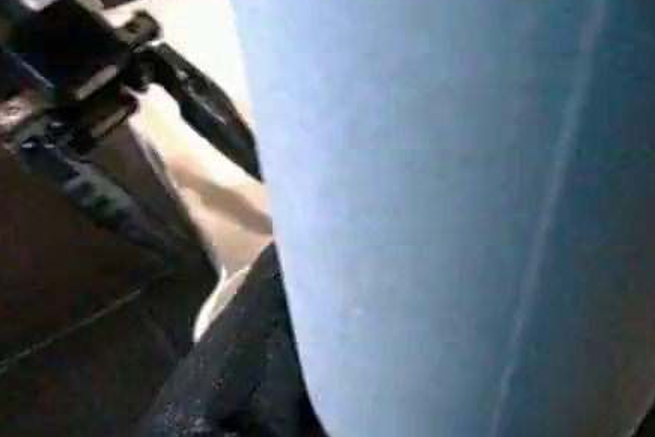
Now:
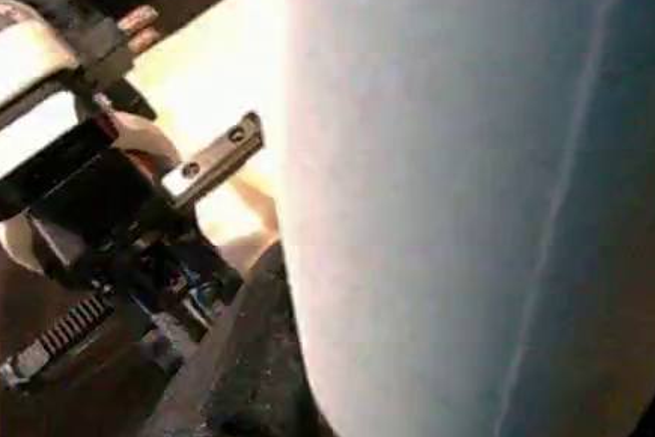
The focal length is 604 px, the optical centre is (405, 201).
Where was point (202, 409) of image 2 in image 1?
on the gripper
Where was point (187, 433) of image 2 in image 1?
on the gripper
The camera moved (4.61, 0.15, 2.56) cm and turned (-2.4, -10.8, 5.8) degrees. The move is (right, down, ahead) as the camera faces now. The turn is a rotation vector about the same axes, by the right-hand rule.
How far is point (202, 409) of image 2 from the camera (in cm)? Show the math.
Same point in image 1: it moves with the camera, so can't triangulate
Depth ≈ 6.7 cm
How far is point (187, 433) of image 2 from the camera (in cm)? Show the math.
Same point in image 1: it moves with the camera, so can't triangulate
Depth ≈ 6.4 cm
